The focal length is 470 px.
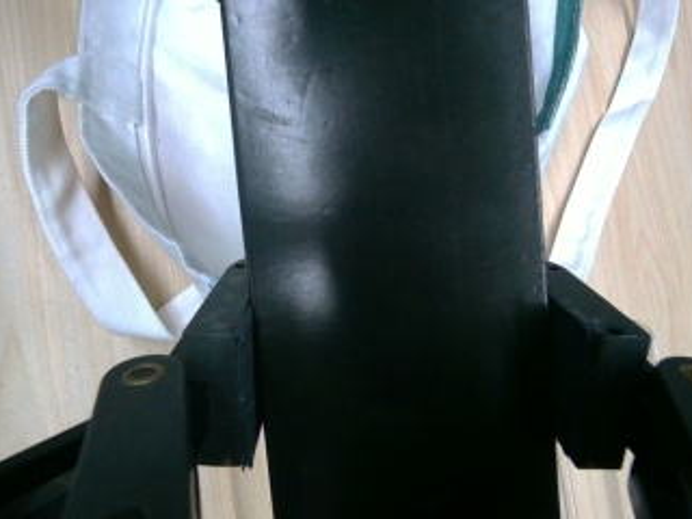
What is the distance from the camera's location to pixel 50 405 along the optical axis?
0.220 meters

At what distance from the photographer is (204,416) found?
0.233ft

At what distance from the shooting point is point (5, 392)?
21.7 cm

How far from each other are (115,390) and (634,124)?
331mm

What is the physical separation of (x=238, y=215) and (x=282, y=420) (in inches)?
5.75

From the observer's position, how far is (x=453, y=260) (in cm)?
7.6

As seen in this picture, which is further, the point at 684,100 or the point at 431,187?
the point at 684,100

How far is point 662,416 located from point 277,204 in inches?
2.44

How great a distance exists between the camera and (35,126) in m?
0.190

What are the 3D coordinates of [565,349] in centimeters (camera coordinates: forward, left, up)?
(7.4, -3.5, -1.4)

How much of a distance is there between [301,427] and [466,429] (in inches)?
1.07

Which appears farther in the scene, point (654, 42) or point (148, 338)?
point (654, 42)

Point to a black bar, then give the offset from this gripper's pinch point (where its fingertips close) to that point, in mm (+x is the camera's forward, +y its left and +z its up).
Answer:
(390, 217), offset (-37, 3, 13)

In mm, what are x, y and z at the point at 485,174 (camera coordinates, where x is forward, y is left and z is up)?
(75, -22, 14)

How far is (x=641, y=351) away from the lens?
0.217 ft

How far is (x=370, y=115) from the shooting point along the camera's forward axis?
74 millimetres

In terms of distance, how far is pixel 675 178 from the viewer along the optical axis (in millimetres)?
318

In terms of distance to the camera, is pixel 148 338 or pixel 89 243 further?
pixel 148 338
